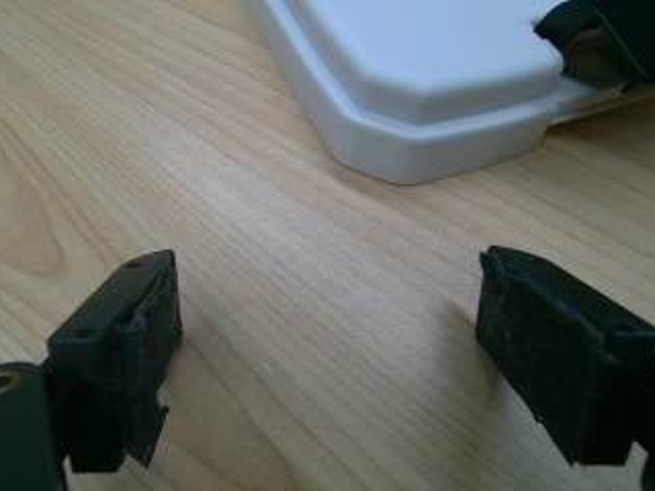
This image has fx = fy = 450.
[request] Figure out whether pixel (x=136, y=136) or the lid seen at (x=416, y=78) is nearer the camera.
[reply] The lid seen at (x=416, y=78)
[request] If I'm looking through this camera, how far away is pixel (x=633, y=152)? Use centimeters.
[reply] 14.4 cm
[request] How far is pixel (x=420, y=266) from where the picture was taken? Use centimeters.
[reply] 11.7 cm
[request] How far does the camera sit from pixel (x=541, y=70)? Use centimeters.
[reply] 11.6 cm
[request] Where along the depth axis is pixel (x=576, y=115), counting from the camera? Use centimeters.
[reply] 13.3 cm
